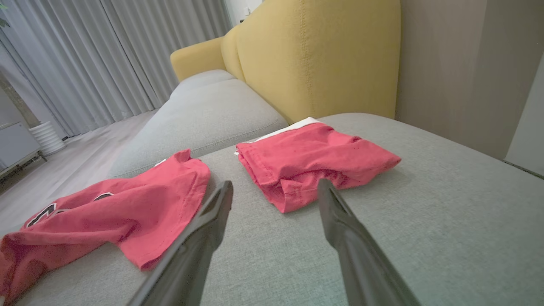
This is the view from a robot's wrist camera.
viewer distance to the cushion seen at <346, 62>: 0.530 m
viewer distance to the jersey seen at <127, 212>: 0.238 m
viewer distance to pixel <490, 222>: 0.177 m
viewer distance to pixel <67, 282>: 0.207 m
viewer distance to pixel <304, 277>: 0.170 m
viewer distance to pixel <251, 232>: 0.214 m
